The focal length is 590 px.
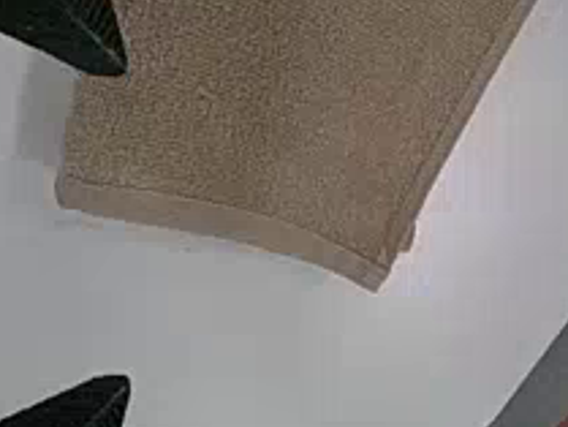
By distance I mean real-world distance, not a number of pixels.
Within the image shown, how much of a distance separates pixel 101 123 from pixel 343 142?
0.328 feet

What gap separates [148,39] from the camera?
217 mm

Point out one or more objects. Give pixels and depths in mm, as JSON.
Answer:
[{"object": "fairly neat hem", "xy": [226, 218], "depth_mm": 269}]

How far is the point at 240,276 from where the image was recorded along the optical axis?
0.30 m

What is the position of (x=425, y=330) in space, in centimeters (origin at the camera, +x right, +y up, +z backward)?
(8.7, -7.2, -35.4)

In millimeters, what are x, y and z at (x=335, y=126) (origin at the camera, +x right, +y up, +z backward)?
(23, 38, -259)

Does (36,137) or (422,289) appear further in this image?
(422,289)

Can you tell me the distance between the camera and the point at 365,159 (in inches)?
10.72

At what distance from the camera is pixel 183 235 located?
277 mm

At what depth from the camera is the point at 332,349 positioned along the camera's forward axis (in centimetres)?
34.3

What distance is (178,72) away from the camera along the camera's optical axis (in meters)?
0.23

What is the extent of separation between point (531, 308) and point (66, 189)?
285mm

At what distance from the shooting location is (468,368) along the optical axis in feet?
1.26

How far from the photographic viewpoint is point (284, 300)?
31.3 cm

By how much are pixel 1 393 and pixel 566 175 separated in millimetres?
312

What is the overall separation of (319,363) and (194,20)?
0.689ft

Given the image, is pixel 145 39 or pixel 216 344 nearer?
pixel 145 39

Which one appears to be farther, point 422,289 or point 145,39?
point 422,289
